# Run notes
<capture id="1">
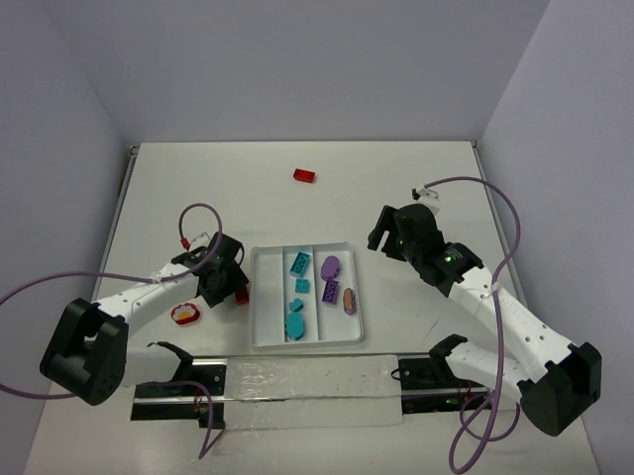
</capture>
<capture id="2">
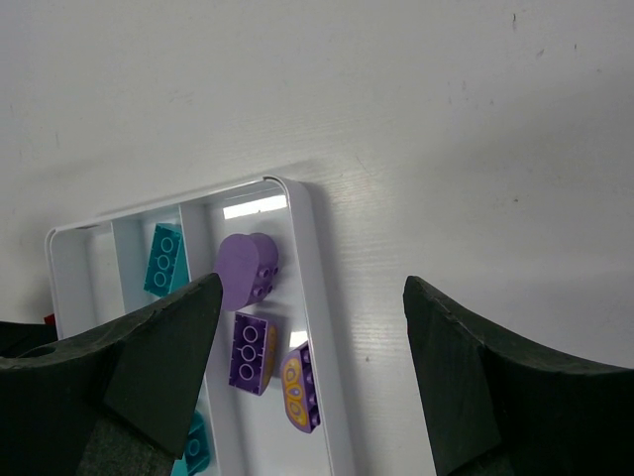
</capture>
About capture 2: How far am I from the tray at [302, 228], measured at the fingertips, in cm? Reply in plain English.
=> Measured from the fingertips, the tray at [302, 228] is 15.1cm away.
